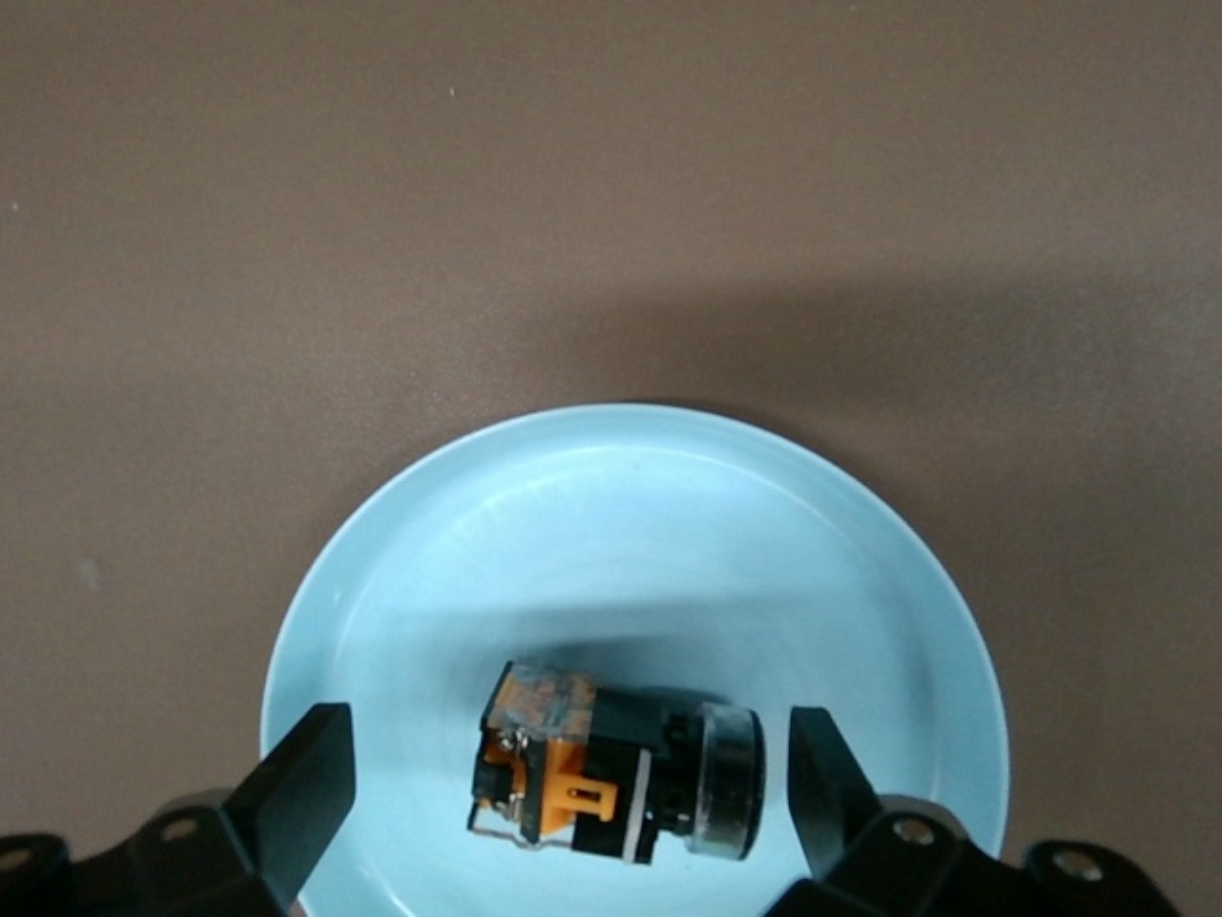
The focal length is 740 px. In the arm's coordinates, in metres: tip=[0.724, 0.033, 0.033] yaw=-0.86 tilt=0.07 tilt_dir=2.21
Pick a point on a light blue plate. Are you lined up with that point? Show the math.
Light blue plate: at (642, 545)
Spot straight below the gripper: (571, 744)
Error right in the picture ≈ 0.015 m
Error up in the picture ≈ 0.039 m
Picture right, in the arm's axes = (cos(yaw), sin(yaw)) = (cos(-0.86), sin(-0.86)) = (0.652, -0.758)
Picture up, in the arm's axes = (-sin(yaw), cos(yaw)) = (0.758, 0.652)
Move = error right · picture right + error up · picture up = 0.015 · (0.652, -0.758) + 0.039 · (0.758, 0.652) = (0.039, 0.014) m
New position = tip + move = (0.724, 0.033) + (0.039, 0.014) = (0.763, 0.047) m
Distance to move = √(0.039² + 0.014²) = 0.041 m
Lined up (within 0.02 m)? 0.041 ≥ 0.02, so no
